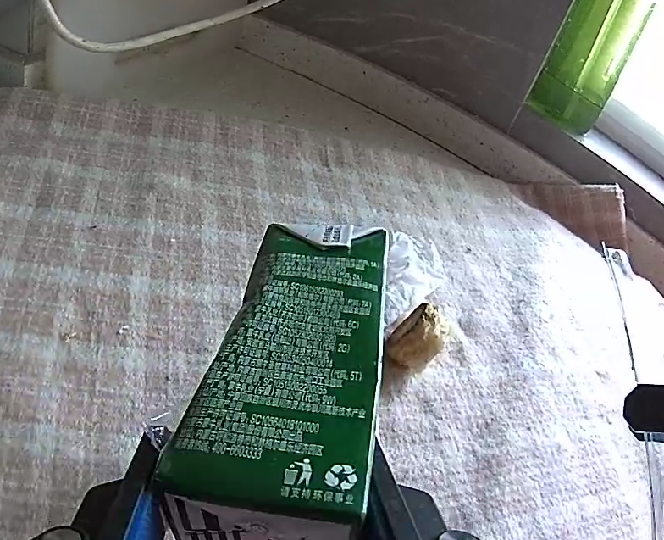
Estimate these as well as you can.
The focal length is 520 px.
Q: What's the additional depth of the green soap bottle at (602, 22) compared with the milk carton at (295, 370)? In centimetres, please. Reply in plain English.
A: Subtracting the depth of the milk carton at (295, 370) from that of the green soap bottle at (602, 22) gives 37.0 centimeters.
Q: Give me the direct distance from the milk carton at (295, 370) to the green soap bottle at (602, 22). In centimetres, please. Reply in plain English.
A: In the real scene, the milk carton at (295, 370) and the green soap bottle at (602, 22) are separated by 56.6 centimeters, point to point.
Q: Which sits in front relative to the camera, point (545, 403) or point (290, 91)? Reply in plain English.
A: Comparing how far point (545, 403) and point (290, 91) are from the camera, the nearer is point (545, 403).
Q: So how far away from us is point (505, 7) in this picture? In centimetres, please. Reply in plain English.
A: Seen from the camera, point (505, 7) lies at a depth of 46.6 centimeters.
Q: Work out how far point (236, 218) is from the camera's viewpoint. In centimetres, please. Reply in plain English.
A: The distance between the lens and point (236, 218) is 33.9 centimeters.
Q: Point (193, 166) — depth? In centimetres, please. Reply in plain English.
A: Point (193, 166) has a depth from the camera of 36.5 centimeters.
